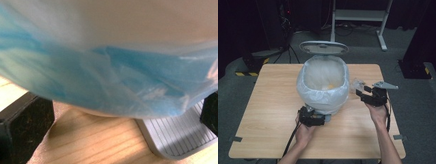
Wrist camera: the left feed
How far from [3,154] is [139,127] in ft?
0.244

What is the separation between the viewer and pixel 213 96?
0.078 metres

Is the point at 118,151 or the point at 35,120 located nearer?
the point at 35,120

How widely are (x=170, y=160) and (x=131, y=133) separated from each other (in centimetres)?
2.8

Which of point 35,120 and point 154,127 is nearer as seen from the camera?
point 35,120

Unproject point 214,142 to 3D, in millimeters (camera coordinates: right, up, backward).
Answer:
(59, -34, -84)

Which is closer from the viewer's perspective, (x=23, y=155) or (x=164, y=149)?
(x=23, y=155)

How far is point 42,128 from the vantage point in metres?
0.077

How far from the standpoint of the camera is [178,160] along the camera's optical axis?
0.087 meters

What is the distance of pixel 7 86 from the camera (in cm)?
11.0

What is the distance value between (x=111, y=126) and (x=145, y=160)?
0.029 m

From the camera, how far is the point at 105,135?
0.098 metres

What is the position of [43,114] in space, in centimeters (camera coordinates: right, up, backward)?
(-3.3, -1.6, -7.7)

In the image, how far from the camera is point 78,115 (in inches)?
4.06

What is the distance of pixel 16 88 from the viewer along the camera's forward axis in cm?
11.0

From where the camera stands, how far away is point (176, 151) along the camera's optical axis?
0.293ft

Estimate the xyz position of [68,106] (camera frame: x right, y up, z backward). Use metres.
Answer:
(-0.028, -0.017, -0.106)

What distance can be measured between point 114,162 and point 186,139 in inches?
1.68

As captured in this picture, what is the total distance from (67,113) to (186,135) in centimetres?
7.4

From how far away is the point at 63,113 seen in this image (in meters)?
0.103

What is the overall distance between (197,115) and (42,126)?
0.287 ft
